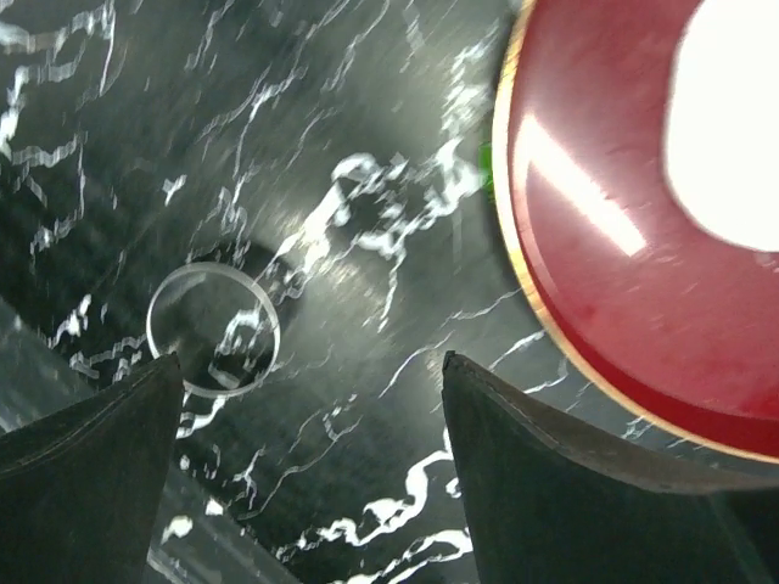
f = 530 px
Find the distance between the red plate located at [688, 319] and the camera. I need it in millimeters. A rough figure will do. -> 254 mm
For alignment with the red plate, would you move the gripper left or right? -> right
Is the white dough positioned to the left or right of the gripper in this frame? -> right
The white dough — how far ahead of the fingertips along the approach axis? I need it in millimeters. A rough figure will do. -> 116 mm
